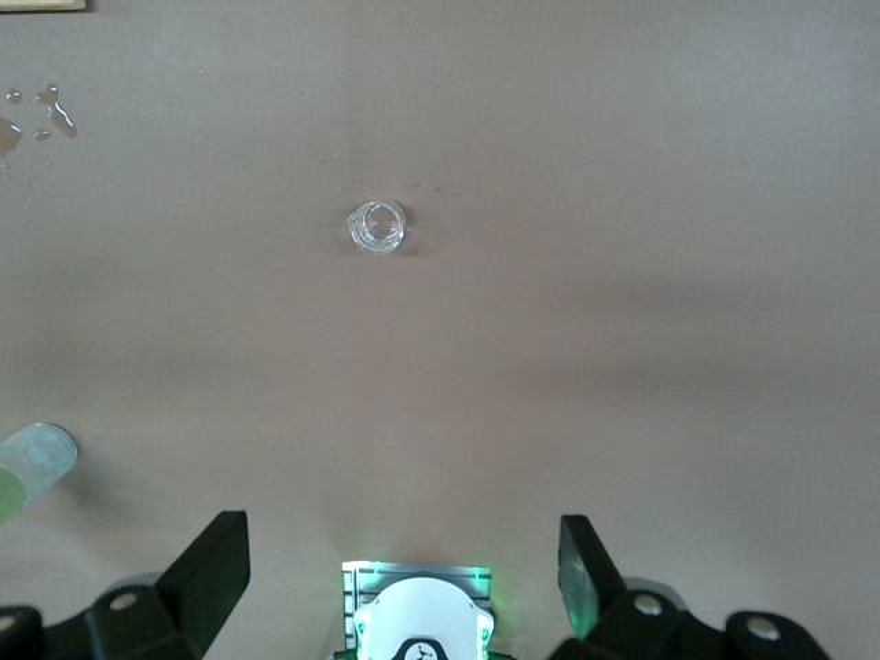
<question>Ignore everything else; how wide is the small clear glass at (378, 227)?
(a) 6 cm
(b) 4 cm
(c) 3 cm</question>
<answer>(a) 6 cm</answer>
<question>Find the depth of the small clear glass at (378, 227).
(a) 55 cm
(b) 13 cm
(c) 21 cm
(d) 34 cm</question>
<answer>(a) 55 cm</answer>
